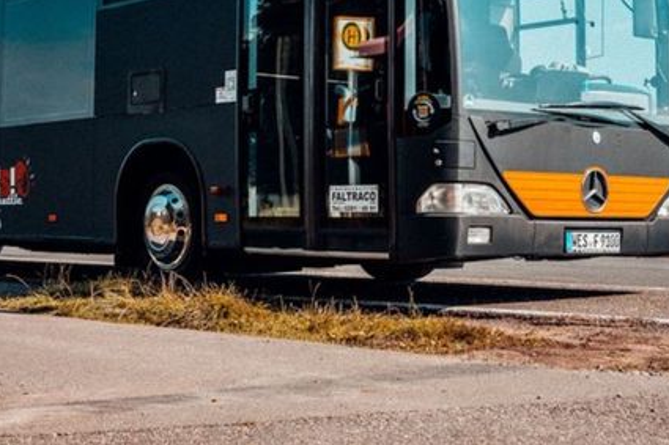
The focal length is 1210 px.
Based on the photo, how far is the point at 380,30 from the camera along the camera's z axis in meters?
8.49

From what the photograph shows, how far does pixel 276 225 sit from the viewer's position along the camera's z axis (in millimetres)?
9232

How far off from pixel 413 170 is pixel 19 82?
17.9 ft

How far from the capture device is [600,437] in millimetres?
3997

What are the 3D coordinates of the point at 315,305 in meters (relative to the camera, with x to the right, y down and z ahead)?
(-0.13, 0.54, 7.94)

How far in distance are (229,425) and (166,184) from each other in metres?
6.31

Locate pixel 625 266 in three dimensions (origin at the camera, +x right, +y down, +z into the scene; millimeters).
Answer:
(3368, 497, 14381)

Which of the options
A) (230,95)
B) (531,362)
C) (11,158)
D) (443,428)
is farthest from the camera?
(11,158)

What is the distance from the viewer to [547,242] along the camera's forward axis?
28.1ft

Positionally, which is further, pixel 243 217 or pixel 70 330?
pixel 243 217

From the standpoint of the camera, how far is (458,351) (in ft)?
20.9

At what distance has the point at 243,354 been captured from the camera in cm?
612

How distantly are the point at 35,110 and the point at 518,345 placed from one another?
6.77 meters

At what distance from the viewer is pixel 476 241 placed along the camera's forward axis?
8147mm

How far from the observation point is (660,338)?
6.99 meters

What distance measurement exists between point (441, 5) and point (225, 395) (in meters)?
4.10

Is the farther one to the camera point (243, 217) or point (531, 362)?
point (243, 217)

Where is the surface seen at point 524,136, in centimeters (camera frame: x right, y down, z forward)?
(131, -61, 847)

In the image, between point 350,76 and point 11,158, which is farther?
point 11,158

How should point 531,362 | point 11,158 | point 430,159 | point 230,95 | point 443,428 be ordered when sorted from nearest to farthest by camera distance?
point 443,428, point 531,362, point 430,159, point 230,95, point 11,158

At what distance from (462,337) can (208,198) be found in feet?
11.7

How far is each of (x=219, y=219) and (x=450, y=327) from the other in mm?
3281

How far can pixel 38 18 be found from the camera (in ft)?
39.0
